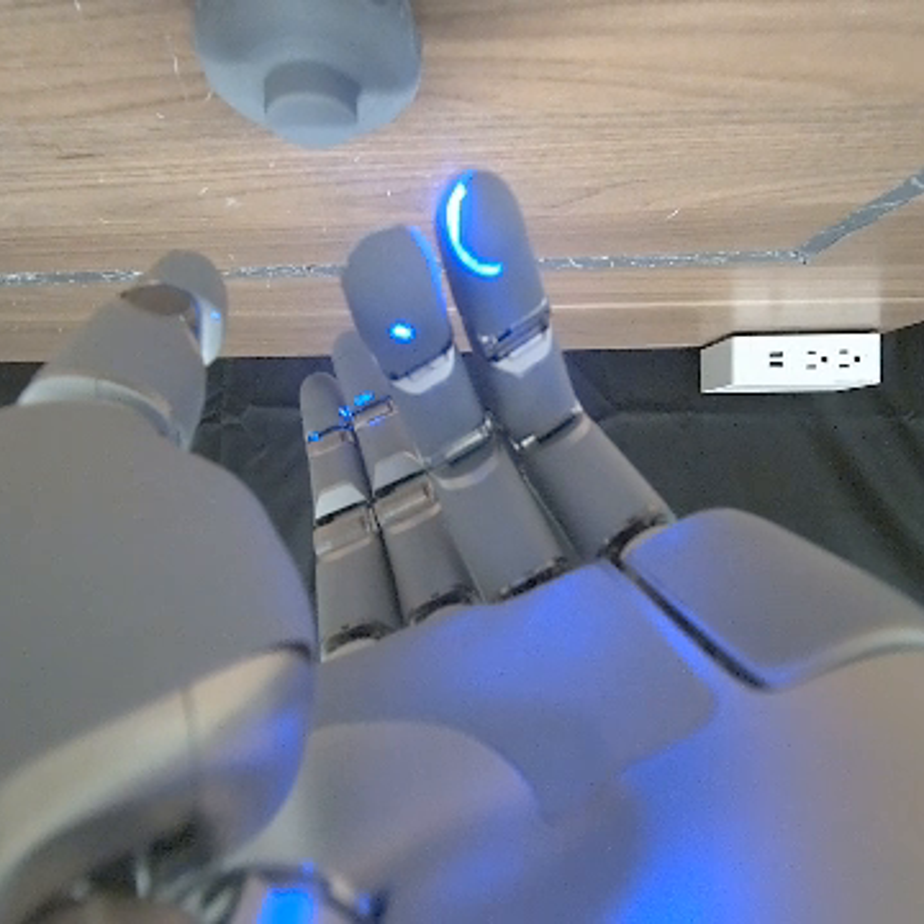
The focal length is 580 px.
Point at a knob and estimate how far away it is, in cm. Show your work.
Position in the image: (306, 60)
Edge pixels: (204, 74), (422, 74)
Apparent span = 422 - 204 = 218 px
Physical span ≈ 5.8 cm
Depth = focal length * physical span / apparent span = 580 * 5.8 / 218 = 15.4 cm
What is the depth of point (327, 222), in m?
0.283
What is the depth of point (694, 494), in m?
0.606
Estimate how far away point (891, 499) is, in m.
0.574
